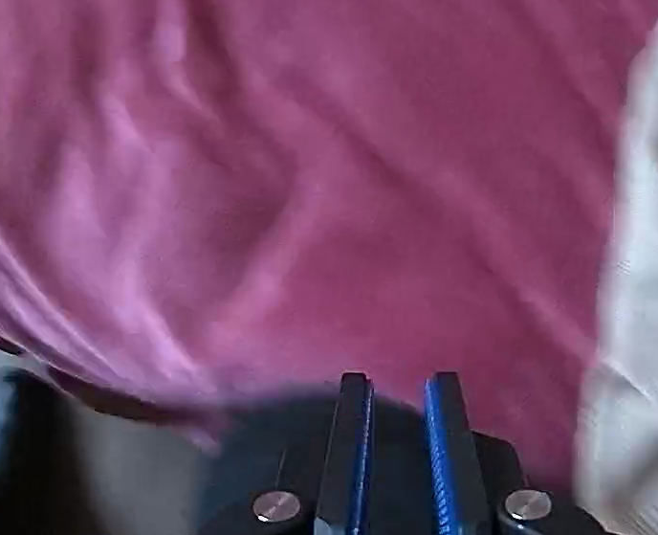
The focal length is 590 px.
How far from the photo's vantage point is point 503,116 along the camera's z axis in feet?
0.79

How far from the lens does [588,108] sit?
0.791ft

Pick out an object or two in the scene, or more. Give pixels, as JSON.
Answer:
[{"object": "pink bed cover", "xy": [162, 33]}]

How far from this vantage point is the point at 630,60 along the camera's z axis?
0.804 feet

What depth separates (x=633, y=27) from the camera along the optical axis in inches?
9.78
